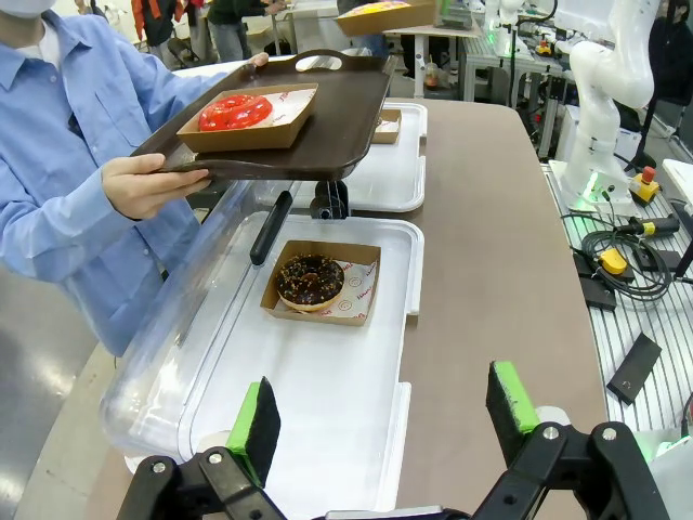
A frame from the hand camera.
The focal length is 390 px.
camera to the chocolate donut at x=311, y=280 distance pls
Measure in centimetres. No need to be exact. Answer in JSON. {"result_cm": 54}
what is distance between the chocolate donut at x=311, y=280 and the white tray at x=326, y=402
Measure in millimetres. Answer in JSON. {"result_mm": 181}
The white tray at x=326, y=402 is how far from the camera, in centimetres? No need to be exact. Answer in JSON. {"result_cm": 42}
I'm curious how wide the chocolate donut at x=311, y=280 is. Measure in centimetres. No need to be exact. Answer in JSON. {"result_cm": 10}
